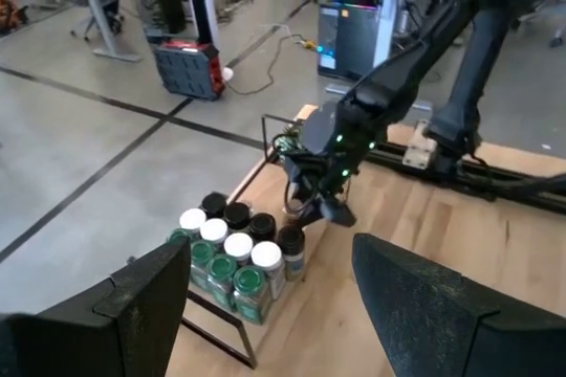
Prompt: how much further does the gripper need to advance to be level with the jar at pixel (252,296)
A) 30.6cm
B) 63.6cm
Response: A

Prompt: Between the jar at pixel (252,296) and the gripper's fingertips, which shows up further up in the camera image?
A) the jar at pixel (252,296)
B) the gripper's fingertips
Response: B

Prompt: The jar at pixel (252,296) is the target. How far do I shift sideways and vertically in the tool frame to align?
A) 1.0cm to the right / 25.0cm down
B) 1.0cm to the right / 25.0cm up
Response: A

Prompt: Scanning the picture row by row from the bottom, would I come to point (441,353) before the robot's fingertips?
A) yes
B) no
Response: A

